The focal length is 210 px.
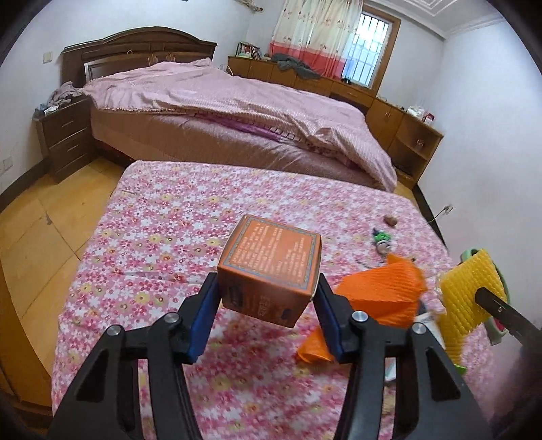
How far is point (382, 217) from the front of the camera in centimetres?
31.4

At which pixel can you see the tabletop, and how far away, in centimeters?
[163, 217], 21.1 centimeters

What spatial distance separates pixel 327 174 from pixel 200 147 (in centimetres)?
51.5

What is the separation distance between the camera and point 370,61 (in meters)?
2.25

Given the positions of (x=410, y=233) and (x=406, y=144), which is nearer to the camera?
(x=410, y=233)

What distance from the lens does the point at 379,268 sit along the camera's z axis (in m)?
0.16

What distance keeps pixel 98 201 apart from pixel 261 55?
10.597 ft

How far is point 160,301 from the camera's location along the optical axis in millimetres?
144

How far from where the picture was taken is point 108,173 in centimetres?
104.8

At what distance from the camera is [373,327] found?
66 millimetres

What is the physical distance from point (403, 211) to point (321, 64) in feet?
10.40

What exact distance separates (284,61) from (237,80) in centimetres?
134.1

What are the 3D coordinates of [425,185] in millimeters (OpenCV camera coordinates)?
(1699, -410, 1754)

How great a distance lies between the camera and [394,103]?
234.9cm

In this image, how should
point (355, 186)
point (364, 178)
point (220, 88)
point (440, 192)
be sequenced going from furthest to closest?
point (440, 192)
point (220, 88)
point (364, 178)
point (355, 186)

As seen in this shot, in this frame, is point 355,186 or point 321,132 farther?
point 321,132

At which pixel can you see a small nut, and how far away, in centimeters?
(390,220), 30.0 centimeters

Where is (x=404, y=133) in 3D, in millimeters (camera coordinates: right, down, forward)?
(1697, -1131, 2007)

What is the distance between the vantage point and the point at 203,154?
799mm
